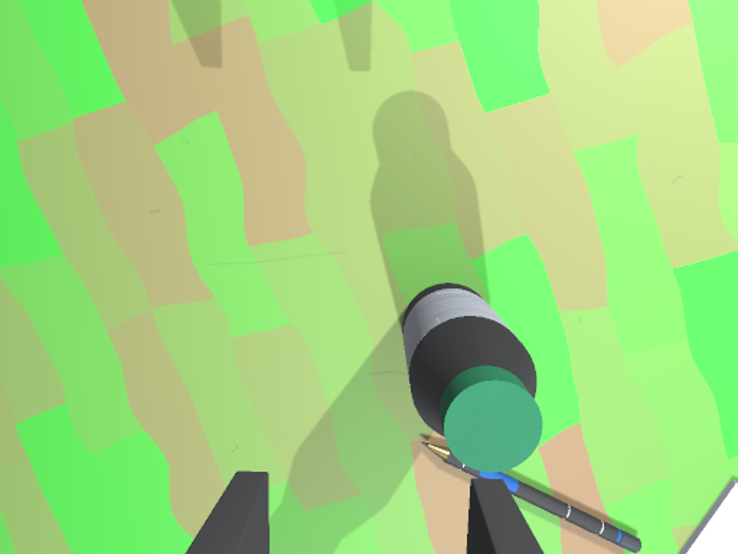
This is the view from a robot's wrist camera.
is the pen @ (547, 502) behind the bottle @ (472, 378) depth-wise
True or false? True.
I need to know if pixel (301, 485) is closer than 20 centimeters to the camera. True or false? False.
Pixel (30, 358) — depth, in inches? 11.2 inches.
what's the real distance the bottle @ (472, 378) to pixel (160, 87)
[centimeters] 20.2 centimeters.
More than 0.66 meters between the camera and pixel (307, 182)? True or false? False.
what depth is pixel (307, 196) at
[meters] 0.267 meters.
